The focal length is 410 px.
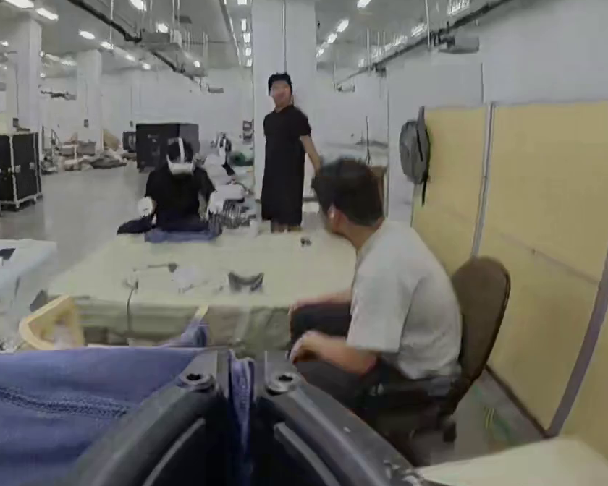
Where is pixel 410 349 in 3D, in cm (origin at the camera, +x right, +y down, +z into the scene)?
(30.7, 30.9, 114.4)

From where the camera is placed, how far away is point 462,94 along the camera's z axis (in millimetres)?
2799

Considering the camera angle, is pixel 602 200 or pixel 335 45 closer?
pixel 602 200

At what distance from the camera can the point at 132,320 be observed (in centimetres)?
170.2

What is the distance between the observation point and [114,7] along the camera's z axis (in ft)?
20.411

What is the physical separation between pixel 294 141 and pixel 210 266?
1386 millimetres

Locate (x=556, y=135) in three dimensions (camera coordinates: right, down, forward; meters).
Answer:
(1.076, -0.403, 1.493)

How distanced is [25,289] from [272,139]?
212.3cm

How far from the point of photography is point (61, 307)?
123.3 cm

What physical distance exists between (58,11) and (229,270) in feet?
23.476

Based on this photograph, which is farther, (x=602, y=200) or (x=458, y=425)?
(x=458, y=425)

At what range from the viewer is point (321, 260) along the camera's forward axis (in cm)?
232.9

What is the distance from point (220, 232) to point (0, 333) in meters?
1.616

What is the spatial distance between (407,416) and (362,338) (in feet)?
1.074

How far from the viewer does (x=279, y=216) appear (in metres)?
3.260

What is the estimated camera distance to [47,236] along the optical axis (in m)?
4.291

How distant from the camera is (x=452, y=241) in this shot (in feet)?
8.185

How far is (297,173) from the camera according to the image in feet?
10.537

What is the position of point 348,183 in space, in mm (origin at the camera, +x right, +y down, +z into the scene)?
(133, -173, 1201)

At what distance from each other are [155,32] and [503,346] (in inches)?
298.52

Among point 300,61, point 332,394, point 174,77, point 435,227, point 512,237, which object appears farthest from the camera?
point 174,77

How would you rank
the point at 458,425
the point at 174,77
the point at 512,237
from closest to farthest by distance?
the point at 458,425 → the point at 512,237 → the point at 174,77

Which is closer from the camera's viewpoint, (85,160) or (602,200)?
(602,200)
